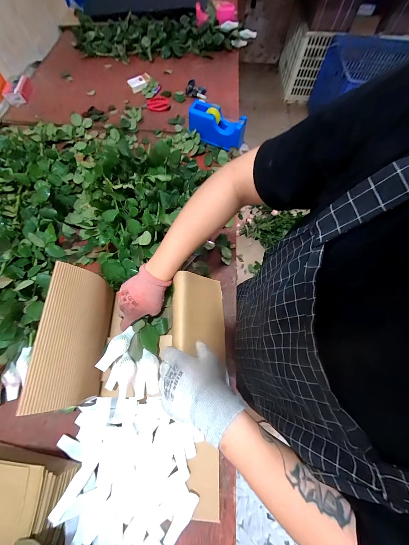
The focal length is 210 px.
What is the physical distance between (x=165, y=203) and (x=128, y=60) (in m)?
1.08

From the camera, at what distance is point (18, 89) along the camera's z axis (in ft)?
2.91

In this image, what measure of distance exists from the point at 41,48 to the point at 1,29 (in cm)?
24.7

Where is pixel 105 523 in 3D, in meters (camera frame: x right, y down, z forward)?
(-0.173, 0.440, 0.372)

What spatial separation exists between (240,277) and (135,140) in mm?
1024

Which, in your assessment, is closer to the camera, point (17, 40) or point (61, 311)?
point (61, 311)

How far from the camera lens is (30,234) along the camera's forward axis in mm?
525

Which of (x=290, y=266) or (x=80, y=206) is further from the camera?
(x=80, y=206)

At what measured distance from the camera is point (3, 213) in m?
0.58

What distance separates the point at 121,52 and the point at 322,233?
150.8 cm

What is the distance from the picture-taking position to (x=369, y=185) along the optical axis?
157mm

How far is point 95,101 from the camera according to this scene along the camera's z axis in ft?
3.25

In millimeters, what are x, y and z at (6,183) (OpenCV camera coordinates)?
(-594, -268, 639)

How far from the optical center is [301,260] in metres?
0.21

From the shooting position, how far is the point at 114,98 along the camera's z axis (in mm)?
1027

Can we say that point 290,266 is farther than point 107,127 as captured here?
No

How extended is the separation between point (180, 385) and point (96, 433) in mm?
297

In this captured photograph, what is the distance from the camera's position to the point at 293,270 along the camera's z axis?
220 millimetres

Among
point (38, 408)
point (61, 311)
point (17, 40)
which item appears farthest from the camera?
point (17, 40)

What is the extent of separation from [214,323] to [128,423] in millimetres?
276

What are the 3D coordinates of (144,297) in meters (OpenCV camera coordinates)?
(-0.109, 0.045, 0.387)

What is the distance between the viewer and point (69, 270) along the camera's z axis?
0.36m

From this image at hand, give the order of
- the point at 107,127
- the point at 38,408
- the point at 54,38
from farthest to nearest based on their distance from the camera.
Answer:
the point at 54,38, the point at 107,127, the point at 38,408
